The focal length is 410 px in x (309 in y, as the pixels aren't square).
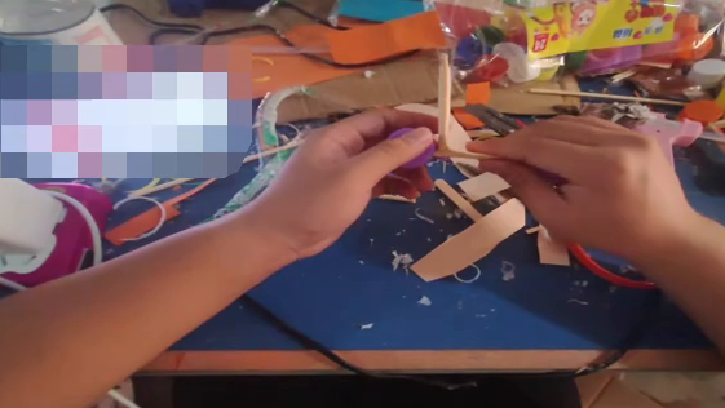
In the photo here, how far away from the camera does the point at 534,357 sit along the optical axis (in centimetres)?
26.4

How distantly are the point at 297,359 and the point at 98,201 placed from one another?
0.703 feet

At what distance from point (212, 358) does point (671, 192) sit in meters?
0.312

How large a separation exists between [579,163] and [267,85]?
0.305 metres

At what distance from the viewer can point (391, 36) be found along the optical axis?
15.59 inches

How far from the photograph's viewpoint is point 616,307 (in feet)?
0.908

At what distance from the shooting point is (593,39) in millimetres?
382

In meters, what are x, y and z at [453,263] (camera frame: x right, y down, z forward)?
(0.069, 0.059, 0.297)

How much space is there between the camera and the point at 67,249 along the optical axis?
29.1 cm

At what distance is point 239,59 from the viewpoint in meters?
0.381

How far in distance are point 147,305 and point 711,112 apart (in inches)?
19.59

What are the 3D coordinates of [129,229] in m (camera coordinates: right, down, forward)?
(-0.177, 0.027, 0.330)

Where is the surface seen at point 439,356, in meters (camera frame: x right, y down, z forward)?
(0.053, 0.137, 0.266)

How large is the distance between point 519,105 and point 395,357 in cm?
31.9

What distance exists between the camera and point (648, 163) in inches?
7.85

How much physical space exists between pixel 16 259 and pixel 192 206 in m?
0.114

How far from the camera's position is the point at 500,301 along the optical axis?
0.282 m

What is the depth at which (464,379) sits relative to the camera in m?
0.299
